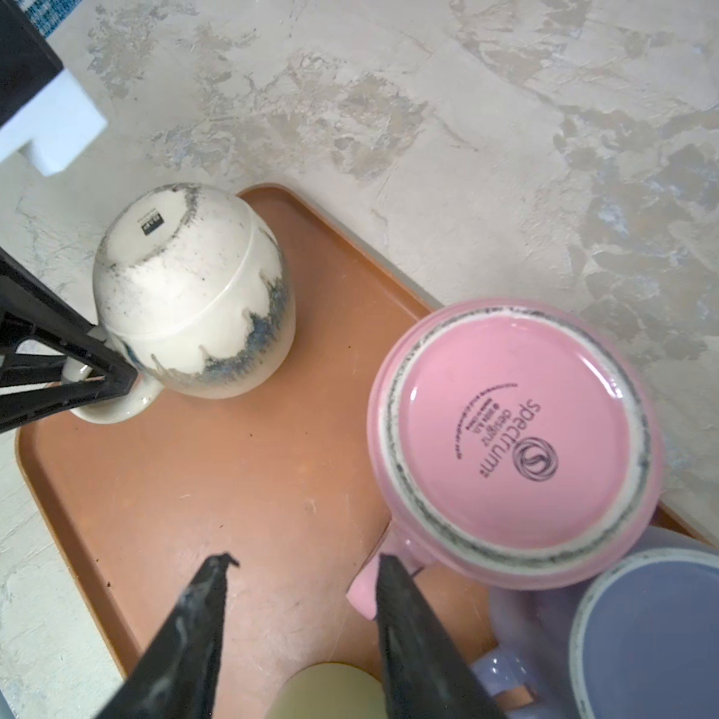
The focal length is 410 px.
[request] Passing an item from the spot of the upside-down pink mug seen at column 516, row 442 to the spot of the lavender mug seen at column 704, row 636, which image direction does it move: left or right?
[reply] right
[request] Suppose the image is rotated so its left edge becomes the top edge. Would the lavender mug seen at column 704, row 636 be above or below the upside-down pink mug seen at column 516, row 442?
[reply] below
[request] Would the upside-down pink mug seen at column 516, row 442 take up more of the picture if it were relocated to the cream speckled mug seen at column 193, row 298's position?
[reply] no
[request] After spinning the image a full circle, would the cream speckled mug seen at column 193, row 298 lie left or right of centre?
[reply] left
